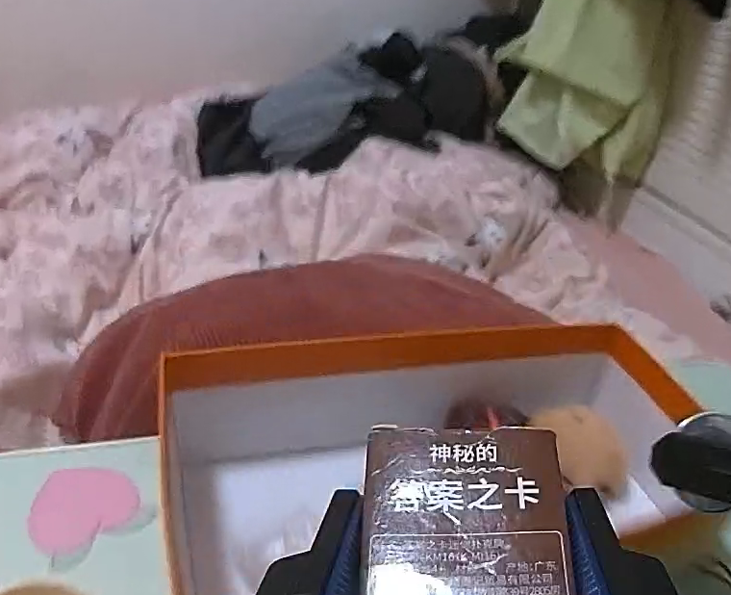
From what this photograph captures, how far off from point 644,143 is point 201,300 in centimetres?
97.2

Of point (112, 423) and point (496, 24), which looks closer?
point (112, 423)

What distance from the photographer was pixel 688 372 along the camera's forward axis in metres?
0.393

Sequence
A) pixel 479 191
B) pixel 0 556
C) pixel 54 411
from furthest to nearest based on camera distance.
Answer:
pixel 479 191 > pixel 54 411 > pixel 0 556

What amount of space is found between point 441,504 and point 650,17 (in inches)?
44.19

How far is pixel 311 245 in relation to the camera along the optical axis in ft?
2.319

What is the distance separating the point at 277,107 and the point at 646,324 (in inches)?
30.63

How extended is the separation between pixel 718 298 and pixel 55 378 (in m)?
0.987

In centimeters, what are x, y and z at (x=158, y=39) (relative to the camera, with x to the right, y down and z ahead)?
(-48.0, -57.5, 118.8)

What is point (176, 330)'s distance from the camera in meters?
0.338

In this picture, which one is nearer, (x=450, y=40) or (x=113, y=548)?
(x=113, y=548)

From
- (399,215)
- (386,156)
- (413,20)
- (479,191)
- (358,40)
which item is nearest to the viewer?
(399,215)

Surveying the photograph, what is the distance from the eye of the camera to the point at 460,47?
1.226m

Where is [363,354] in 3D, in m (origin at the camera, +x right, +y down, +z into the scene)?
(-0.001, 0.026, 0.268)

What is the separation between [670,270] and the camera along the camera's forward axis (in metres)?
0.999

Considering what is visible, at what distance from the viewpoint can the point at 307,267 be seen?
415 mm

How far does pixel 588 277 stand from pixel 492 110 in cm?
60.6

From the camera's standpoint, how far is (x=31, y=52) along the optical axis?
3.568 ft

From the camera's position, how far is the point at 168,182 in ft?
2.475

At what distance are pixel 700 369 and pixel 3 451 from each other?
22.27 inches

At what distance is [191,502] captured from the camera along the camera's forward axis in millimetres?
252

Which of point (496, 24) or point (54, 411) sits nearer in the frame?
point (54, 411)

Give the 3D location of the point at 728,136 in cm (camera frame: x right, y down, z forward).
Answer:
(62.5, -30.4, 88.1)
